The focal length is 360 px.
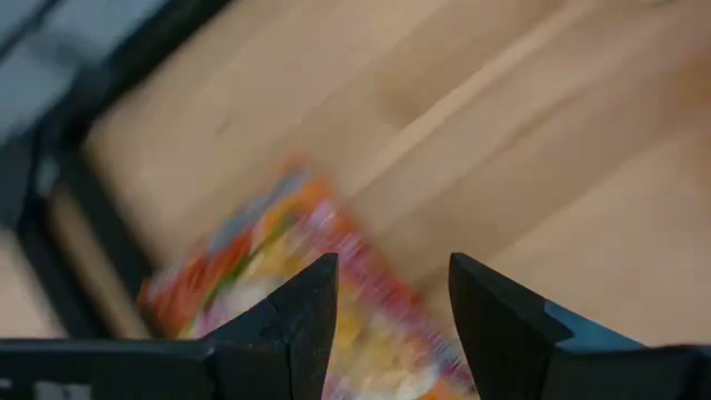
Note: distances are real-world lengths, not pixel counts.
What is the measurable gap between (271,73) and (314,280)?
0.18 metres

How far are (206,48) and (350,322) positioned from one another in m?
0.20

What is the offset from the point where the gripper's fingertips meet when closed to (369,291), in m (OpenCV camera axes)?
(-0.005, 0.025, 0.073)

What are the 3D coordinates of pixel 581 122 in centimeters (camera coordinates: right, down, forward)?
(12.4, -4.5, 19.8)

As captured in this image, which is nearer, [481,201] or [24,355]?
[24,355]

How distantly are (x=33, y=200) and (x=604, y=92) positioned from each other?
360 millimetres

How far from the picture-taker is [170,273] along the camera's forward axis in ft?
0.66

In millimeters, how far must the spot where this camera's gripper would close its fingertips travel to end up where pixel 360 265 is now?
75

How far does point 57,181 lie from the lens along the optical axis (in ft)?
0.77

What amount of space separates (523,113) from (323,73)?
121 millimetres

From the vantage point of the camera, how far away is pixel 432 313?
0.21m

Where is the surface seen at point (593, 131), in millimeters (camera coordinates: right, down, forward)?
(130, -40, 197)

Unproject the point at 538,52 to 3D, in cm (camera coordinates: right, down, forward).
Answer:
(10.2, -8.6, 20.3)

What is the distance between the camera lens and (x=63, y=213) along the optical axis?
23.8 centimetres

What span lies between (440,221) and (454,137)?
0.05 m

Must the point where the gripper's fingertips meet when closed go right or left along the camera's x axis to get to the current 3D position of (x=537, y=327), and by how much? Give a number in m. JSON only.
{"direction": "right", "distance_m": 0.021}

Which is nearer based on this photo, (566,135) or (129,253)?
(566,135)

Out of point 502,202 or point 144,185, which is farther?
point 144,185

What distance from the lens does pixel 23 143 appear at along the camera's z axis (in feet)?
0.77

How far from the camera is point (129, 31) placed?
235 mm

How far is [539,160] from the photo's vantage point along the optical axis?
20.1 centimetres

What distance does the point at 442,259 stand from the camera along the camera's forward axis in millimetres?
208

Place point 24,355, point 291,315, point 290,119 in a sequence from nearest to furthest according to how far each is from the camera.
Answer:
point 24,355 → point 291,315 → point 290,119

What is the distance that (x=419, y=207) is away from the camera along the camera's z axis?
0.694 feet

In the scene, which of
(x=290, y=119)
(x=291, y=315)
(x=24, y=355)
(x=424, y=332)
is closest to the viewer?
(x=24, y=355)

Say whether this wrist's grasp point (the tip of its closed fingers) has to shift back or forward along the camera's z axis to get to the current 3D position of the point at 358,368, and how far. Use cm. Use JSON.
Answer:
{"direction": "forward", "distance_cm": 7.5}

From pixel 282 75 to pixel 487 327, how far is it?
0.20 meters
